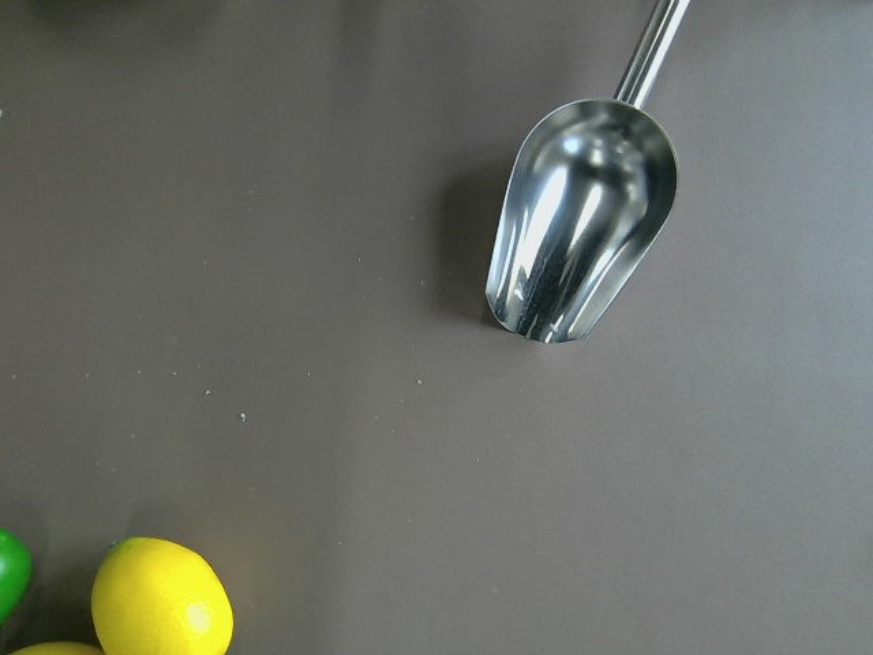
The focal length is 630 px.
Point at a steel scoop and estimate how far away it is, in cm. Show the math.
Location: (592, 180)
Opposite edges: (521, 147), (675, 185)
Span in the image = √((675 − 521)² + (185 − 147)²) = 159 px
Physical span ≈ 9.4 cm
Depth = focal length × physical span ÷ span in the image = 630 × 9.4 ÷ 159 = 37.2 cm
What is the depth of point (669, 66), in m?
0.43
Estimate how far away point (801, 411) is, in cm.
41.1
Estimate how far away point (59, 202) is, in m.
0.41
